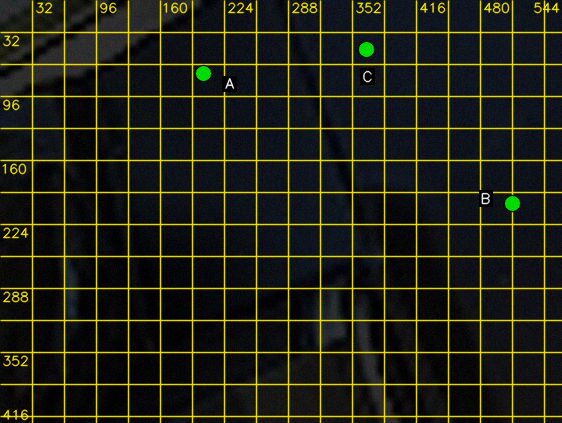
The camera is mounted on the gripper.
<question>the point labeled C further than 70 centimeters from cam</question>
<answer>No.</answer>
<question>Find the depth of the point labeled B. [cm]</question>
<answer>About 39.2 centimeters.</answer>
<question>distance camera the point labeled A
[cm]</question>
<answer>About 53.5 centimeters.</answer>
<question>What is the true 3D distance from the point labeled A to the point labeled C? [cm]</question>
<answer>About 13.8 centimeters.</answer>
